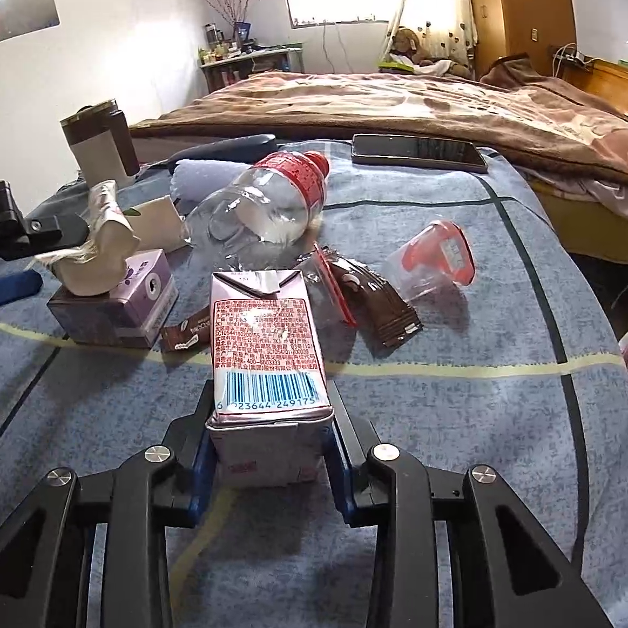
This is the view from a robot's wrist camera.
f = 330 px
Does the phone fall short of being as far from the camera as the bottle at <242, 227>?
no
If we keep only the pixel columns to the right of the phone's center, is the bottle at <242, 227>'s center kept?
no
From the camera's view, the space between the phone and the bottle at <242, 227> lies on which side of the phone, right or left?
left
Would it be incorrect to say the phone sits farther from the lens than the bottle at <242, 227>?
no
